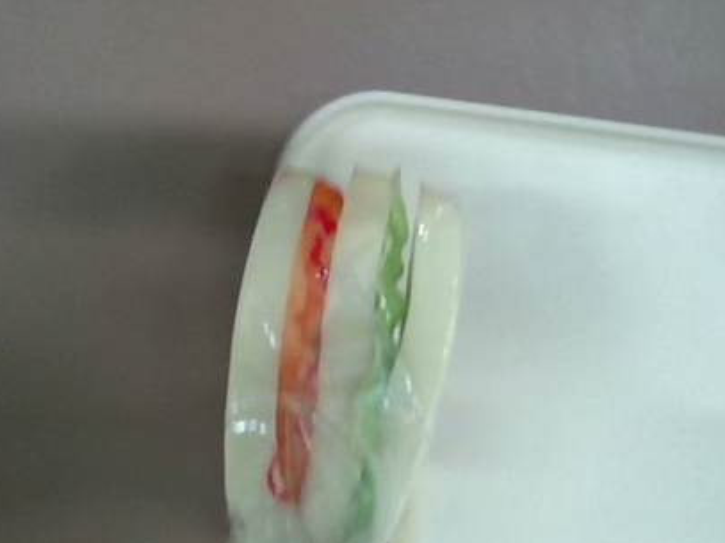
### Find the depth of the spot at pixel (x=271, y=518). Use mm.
Approx. 132 mm.

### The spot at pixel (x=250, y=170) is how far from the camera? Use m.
Approx. 0.244 m.

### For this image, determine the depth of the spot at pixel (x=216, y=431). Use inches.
Approx. 10.4 in.

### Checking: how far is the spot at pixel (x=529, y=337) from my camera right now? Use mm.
Approx. 246 mm.

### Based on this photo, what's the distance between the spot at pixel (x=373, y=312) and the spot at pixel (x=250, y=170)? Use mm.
Approx. 118 mm.

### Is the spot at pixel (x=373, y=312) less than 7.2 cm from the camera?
No.

